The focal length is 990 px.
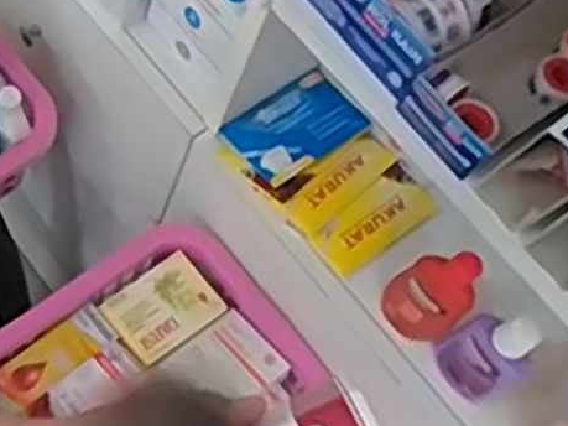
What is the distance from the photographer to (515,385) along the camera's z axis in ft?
2.912

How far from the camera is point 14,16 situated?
3.558 feet

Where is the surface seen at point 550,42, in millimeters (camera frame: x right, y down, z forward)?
(177, -119, 753)

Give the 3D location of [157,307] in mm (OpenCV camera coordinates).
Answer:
(-123, 92, 961)

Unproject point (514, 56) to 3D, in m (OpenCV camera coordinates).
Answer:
(0.153, -0.109, 0.748)

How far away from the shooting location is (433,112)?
69.3 centimetres

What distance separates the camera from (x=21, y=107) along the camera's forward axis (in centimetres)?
97.5

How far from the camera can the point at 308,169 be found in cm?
91.3

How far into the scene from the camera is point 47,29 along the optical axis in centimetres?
109.6

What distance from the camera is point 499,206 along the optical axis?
70.7 cm

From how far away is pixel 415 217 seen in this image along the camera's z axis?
3.025 ft

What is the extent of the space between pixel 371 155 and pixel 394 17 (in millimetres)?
263

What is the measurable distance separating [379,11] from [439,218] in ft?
1.039

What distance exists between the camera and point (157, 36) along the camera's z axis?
93.7 cm
